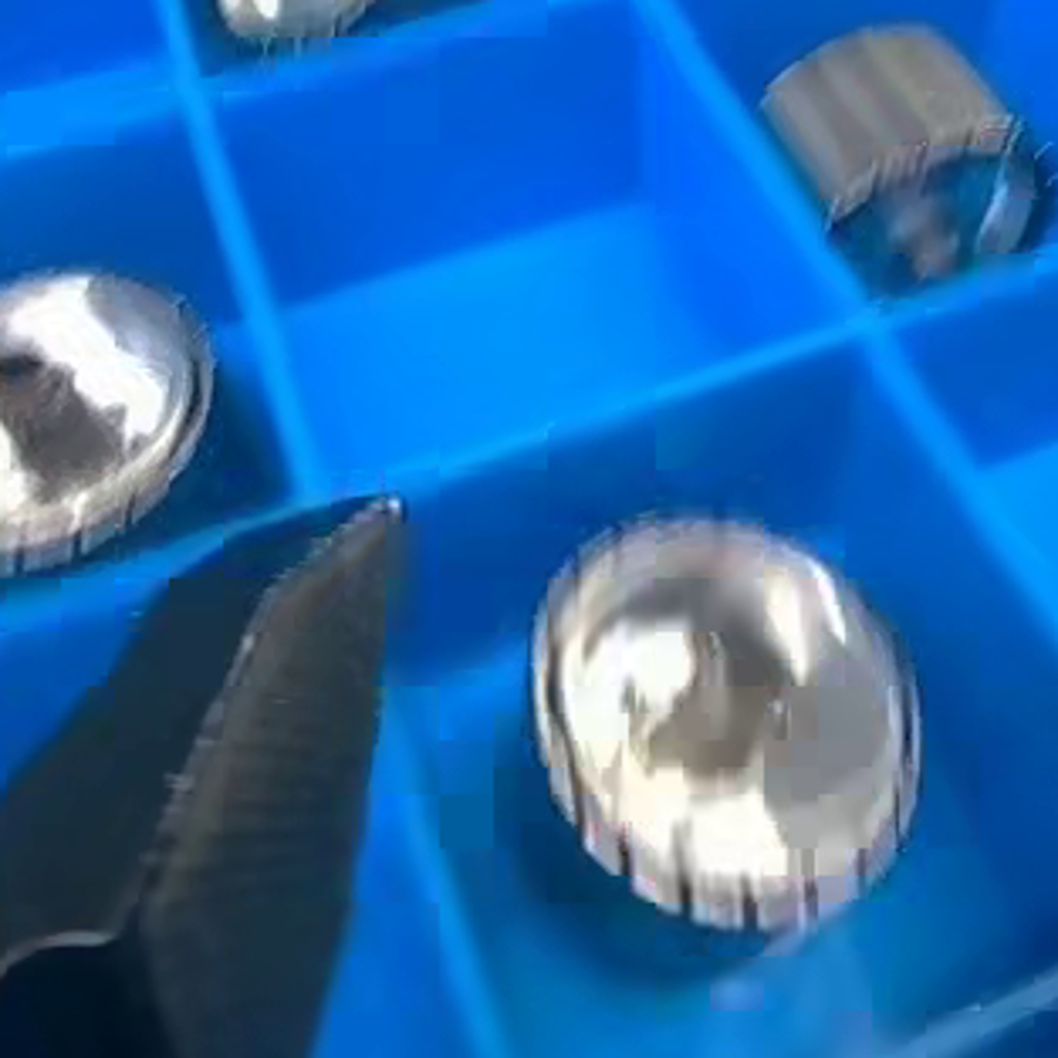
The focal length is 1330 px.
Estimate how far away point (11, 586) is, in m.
0.129
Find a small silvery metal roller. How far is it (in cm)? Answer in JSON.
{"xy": [728, 704], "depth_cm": 11.1}
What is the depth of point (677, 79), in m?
0.148
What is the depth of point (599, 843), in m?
0.105
